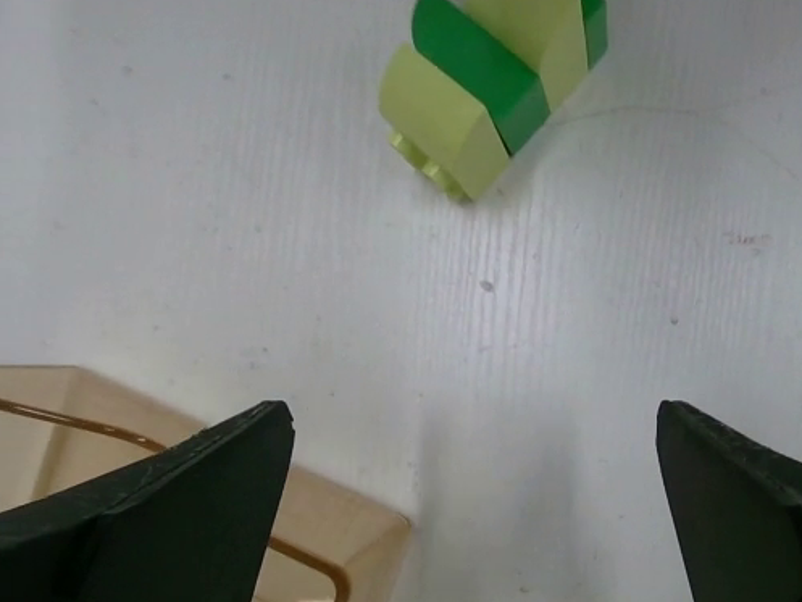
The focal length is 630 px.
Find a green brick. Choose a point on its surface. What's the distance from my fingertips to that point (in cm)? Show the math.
Where the fingertips would meet: at (468, 415), depth ≈ 14.9 cm
Green brick: at (451, 39), depth ≈ 18.4 cm
Forward = object depth − fingertip depth = 18.4 − 14.9 = 3.5 cm
Right of the fingertips ≈ -0.7 cm
Down from the fingertips ≈ -10.6 cm
Total distance = √(forward² + right² + down²) = √(3.5² + (-0.7)² + (-10.6)²) = 11.2 cm
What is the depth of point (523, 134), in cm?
20.3
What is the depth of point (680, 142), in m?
0.205
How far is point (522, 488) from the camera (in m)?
0.214
